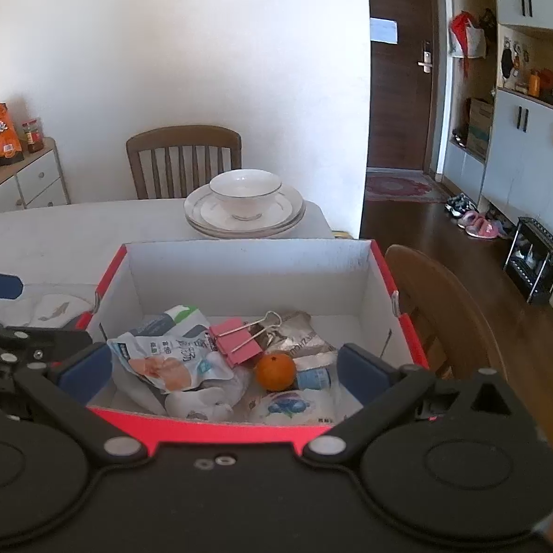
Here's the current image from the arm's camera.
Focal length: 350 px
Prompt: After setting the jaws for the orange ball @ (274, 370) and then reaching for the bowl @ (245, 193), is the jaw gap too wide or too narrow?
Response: Too narrow

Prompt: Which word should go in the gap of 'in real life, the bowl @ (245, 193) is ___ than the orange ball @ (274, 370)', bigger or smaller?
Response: Bigger

